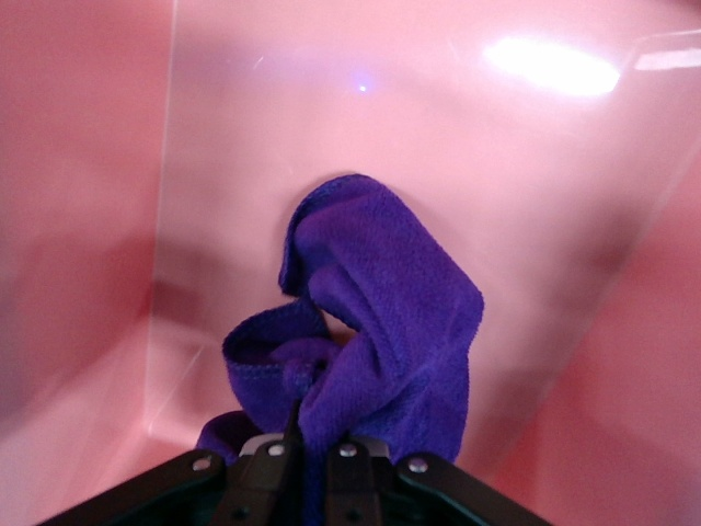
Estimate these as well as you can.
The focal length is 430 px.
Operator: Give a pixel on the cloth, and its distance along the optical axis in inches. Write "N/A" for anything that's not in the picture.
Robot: <385, 307>, 5 inches
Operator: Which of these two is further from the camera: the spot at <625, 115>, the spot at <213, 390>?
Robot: The spot at <213, 390>
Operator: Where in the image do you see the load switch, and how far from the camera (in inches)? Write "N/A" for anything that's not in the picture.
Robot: N/A
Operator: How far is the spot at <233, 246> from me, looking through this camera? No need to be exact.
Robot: 8 inches
